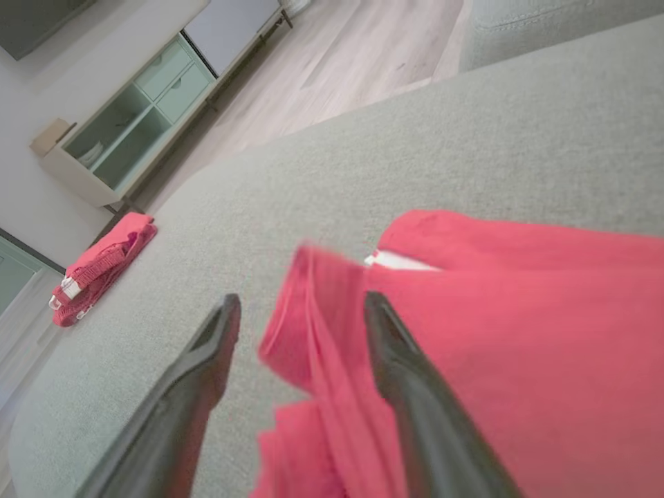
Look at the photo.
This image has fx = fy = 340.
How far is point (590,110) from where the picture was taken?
about 18 centimeters

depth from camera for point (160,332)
about 26 centimeters

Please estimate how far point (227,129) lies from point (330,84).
about 72 centimeters

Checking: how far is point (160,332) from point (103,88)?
about 226 centimeters

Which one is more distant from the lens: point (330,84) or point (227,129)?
point (227,129)

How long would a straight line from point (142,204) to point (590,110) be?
about 216 centimeters

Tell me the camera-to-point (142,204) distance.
about 193 centimeters

